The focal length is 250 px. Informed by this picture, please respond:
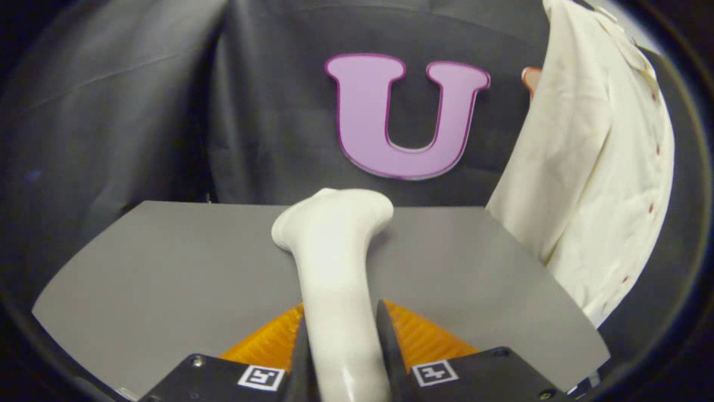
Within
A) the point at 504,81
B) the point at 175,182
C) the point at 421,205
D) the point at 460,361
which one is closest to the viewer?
the point at 460,361

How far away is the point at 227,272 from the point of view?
0.16m

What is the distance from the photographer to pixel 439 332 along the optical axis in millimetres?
97

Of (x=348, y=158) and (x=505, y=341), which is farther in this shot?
(x=348, y=158)

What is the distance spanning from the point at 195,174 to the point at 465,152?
0.54m

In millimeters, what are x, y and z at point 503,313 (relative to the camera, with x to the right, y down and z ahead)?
(104, 90, 135)

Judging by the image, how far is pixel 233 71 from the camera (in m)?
0.34

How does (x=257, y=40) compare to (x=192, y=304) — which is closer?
(x=192, y=304)

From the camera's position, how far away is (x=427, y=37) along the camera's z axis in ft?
1.21

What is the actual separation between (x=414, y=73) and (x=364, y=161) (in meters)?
0.24

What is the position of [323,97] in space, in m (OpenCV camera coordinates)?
(-0.065, -0.233, 0.446)

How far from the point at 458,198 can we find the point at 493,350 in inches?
20.61

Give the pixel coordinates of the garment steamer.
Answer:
[337,285]

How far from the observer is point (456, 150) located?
1.609ft

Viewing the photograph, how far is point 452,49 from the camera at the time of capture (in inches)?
14.96

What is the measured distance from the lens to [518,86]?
40.1cm

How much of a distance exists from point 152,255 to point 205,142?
0.29m

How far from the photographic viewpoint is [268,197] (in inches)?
19.14
